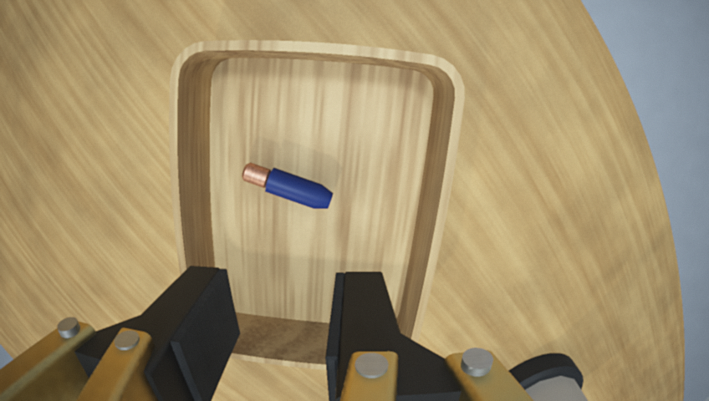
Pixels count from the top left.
(1) Pick the farther one: the tray near [328, 142] or the spot at [688, 300].
Solution: spot at [688, 300]
(2) Measure how far the spot at [688, 300] and the tray near [328, 142] are from each other. Give it in cm. Digits only.
Solution: 249.0
(3) Note to self: check how much farther the spot at [66, 261] is from the camera than the spot at [303, 197]. Give it in cm. Digits only.
Solution: 3.0
(4) Judging from the image, how far is the spot at [593, 311] from the plug near [288, 186], in cm? Digits only.
Solution: 24.1
(5) Less than 11cm from the camera: is that where the plug near [288, 186] is? Yes or no?
Solution: no
(6) Tell me which of the spot at [100, 123] and the spot at [593, 311] sits nearer to the lens.
Solution: spot at [100, 123]
